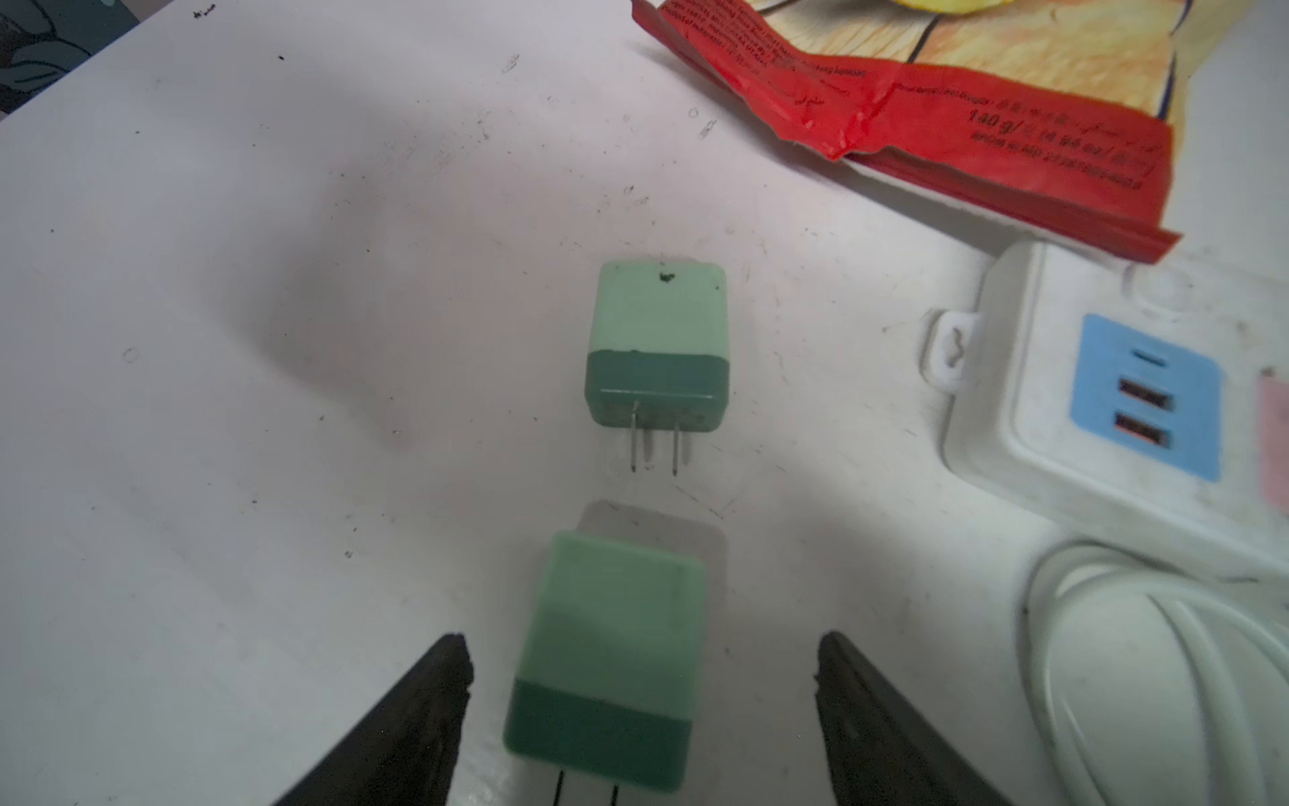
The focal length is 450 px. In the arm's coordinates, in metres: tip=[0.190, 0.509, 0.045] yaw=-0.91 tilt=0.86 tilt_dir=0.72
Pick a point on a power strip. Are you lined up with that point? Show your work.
Power strip: at (1108, 373)
Spot straight below the gripper: (640, 649)
Gap right in the image ~ 0.122 m
Gap up in the image ~ 0.059 m
Image right, in the arm's axes = (cos(yaw), sin(yaw)) = (cos(-0.91), sin(-0.91)) = (0.614, -0.790)
Image up, in the arm's axes = (-sin(yaw), cos(yaw)) = (0.790, 0.614)
Move = gap right * image right + gap up * image up = 0.122 * (0.614, -0.790) + 0.059 * (0.790, 0.614) = (0.122, -0.060) m
Goal = tip + move = (0.190, 0.509) + (0.122, -0.060) = (0.312, 0.449) m
Distance to move = sqrt(0.122**2 + (-0.060)**2) = 0.136 m
Lined up (within 0.02 m)? 0.136 >= 0.02, so no
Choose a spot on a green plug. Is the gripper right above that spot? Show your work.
Green plug: at (660, 328)
Spot straight below the gripper: (640, 649)
Gap right in the image ~ 0.007 m
Gap up in the image ~ 0.077 m
Image right, in the arm's axes = (cos(yaw), sin(yaw)) = (cos(-0.91), sin(-0.91)) = (0.614, -0.790)
Image up, in the arm's axes = (-sin(yaw), cos(yaw)) = (0.790, 0.614)
Move = gap right * image right + gap up * image up = 0.007 * (0.614, -0.790) + 0.077 * (0.790, 0.614) = (0.065, 0.042) m
Goal = tip + move = (0.190, 0.509) + (0.065, 0.042) = (0.255, 0.551) m
Distance to move = sqrt(0.065**2 + 0.042**2) = 0.077 m
Lined up (within 0.02 m)? 0.077 >= 0.02, so no
